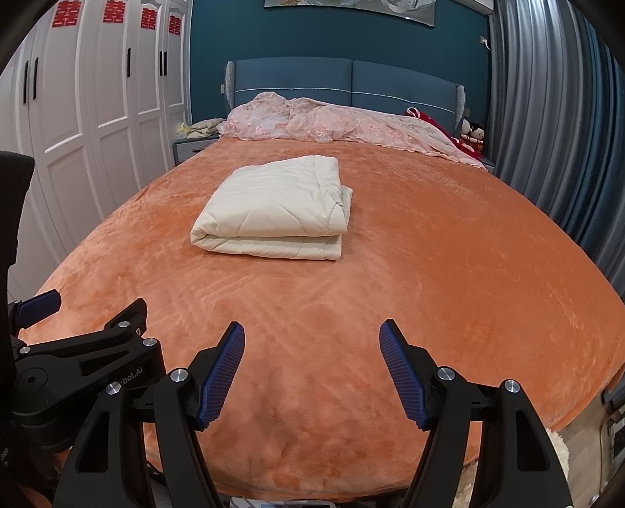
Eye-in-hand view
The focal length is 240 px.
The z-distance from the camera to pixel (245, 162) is 92.0 centimeters.
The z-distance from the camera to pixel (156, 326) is 27.6 centimeters.
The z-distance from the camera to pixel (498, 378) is 21.8 centimeters.
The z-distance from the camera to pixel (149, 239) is 44.7 centimeters.
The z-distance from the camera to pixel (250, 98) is 157.6 centimeters.
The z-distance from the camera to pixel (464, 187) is 85.2 centimeters.
